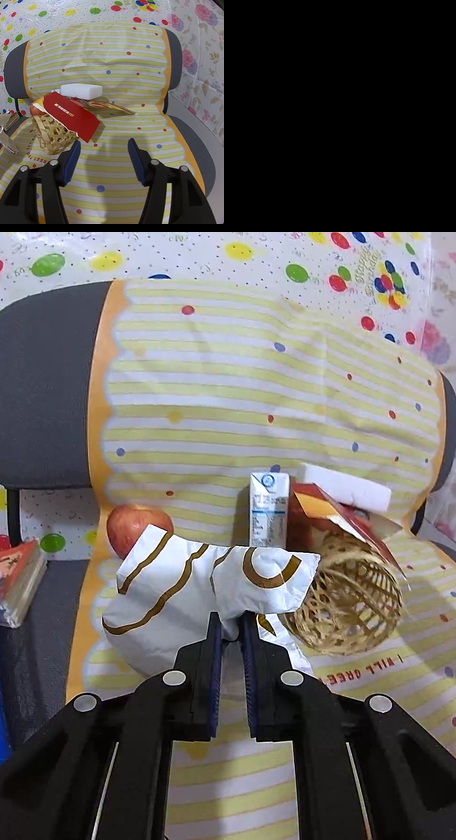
Along the viewing direction, how far away is the torn red carton at pixel (71, 117)? Tell me briefly.
Roughly 21.3 cm from the viewpoint.
distance camera the white foam block at pixel (81, 91)
Tell me briefly.
The camera is 24.6 cm from the white foam block at pixel (81, 91).
Distance between the torn red carton at pixel (71, 117) and the woven bamboo ball at pixel (54, 134) please
Tell me briefly.
I'd say 5.4 cm.
Answer this for the image: point (123, 167) closer to the camera than point (186, 97)? Answer yes or no.
yes
I wonder if the woven bamboo ball at pixel (54, 134) is further away from the camera than point (110, 64). Answer yes or no.
no
How far from point (69, 203) is the white foam block at pixel (81, 91)? Tell me briefly.
They're about 24.4 cm apart.
camera to point (63, 43) distance pls
Tell me briefly.
I'd estimate 28.1 cm.
